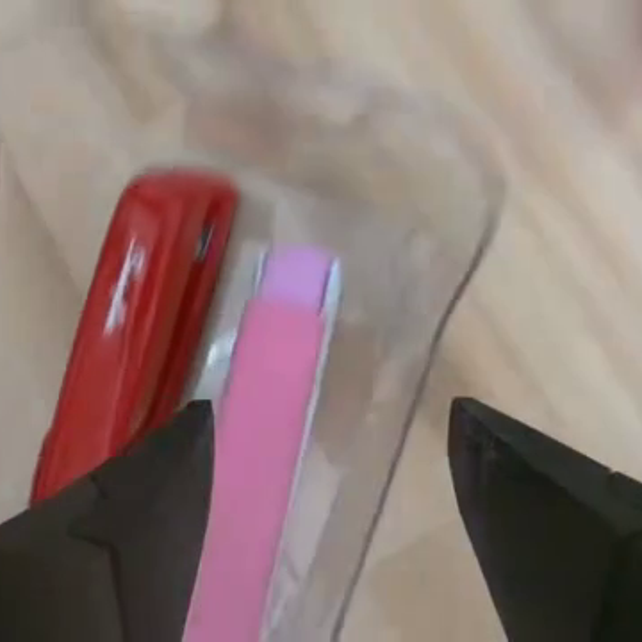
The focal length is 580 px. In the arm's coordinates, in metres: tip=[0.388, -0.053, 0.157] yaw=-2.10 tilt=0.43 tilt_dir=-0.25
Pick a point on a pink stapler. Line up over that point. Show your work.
Pink stapler: at (264, 409)
Where the gripper would land: (349, 384)
Offset right in the picture ≈ -0.028 m
Offset up in the picture ≈ -0.005 m
Picture right, in the arm's axes = (cos(yaw), sin(yaw)) = (cos(-2.10), sin(-2.10)) = (-0.505, -0.863)
Picture up, in the arm's axes = (-sin(yaw), cos(yaw)) = (0.863, -0.505)
Move = offset right × picture right + offset up × picture up = -0.028 × (-0.505, -0.863) + (-0.005) × (0.863, -0.505) = (0.010, 0.027) m
Goal = tip + move = (0.388, -0.053) + (0.010, 0.027) = (0.398, -0.026) m
Distance to move = √(0.010² + 0.027²) = 0.029 m
Already lined up (within 0.02 m)? 0.029 ≥ 0.02, so no
